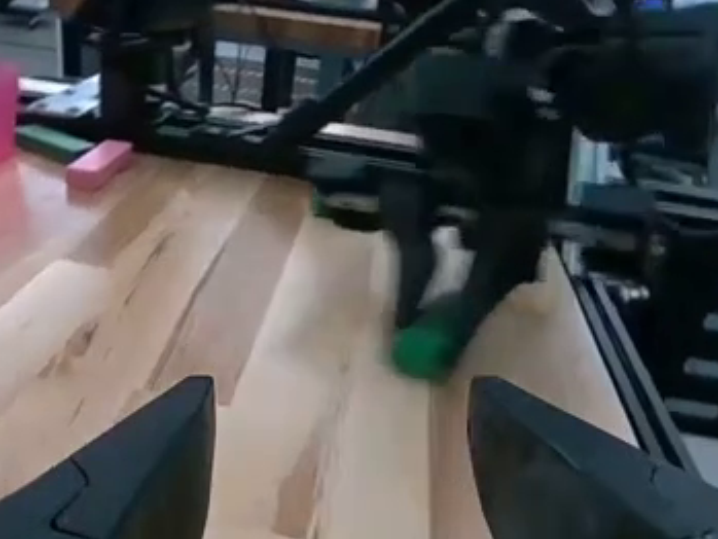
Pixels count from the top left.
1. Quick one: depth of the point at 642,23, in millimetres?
361 millimetres.
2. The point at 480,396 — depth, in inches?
4.0 inches.
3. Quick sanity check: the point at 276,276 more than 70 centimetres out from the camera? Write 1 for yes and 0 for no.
0
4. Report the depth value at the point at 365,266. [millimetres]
434 millimetres.
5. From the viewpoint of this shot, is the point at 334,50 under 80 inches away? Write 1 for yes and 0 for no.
1
